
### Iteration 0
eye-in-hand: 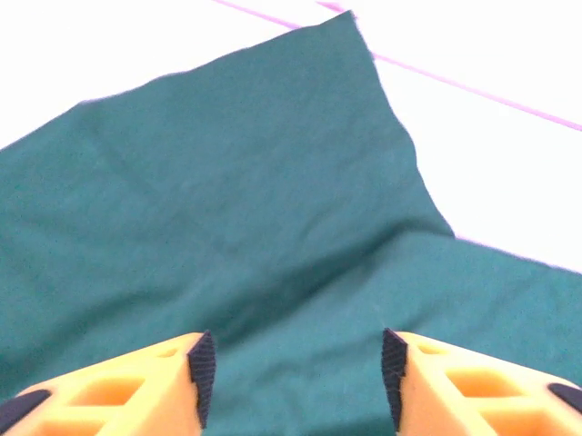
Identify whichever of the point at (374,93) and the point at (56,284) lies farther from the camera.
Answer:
The point at (374,93).
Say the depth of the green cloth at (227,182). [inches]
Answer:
Around 9.0 in.

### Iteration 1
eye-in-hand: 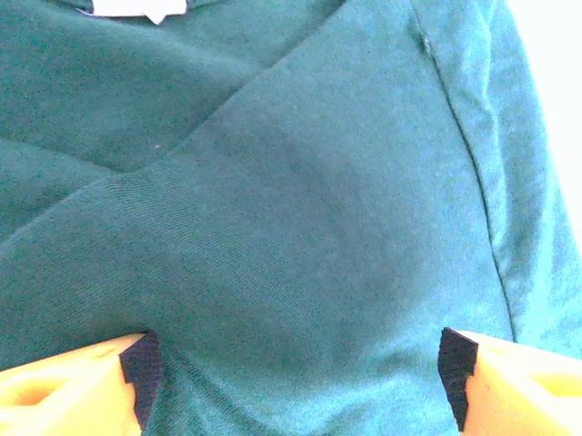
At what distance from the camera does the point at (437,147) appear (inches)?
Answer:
Around 5.4 in.
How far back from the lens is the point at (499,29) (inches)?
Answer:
Around 6.0 in.
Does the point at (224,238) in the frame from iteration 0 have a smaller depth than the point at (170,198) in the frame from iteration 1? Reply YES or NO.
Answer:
NO.
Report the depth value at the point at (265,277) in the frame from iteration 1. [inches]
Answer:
Around 4.3 in.

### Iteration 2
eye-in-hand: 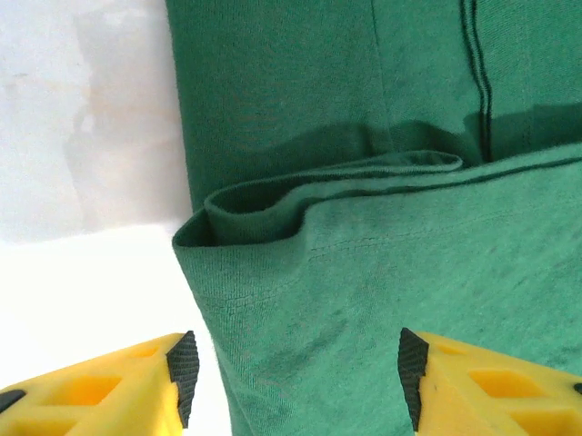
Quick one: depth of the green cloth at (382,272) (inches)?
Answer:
Around 5.2 in.
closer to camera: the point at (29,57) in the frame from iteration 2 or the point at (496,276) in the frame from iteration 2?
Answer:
The point at (29,57) in the frame from iteration 2.
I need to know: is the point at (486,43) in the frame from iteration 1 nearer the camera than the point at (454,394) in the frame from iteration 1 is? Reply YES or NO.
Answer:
NO.
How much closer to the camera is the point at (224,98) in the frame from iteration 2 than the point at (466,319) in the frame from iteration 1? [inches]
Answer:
1.4 in.
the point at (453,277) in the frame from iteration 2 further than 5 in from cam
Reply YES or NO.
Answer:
YES.
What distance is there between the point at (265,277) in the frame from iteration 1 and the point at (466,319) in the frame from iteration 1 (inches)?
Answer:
Around 3.3 in.
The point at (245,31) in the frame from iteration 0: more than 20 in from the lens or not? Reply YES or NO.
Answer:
NO.
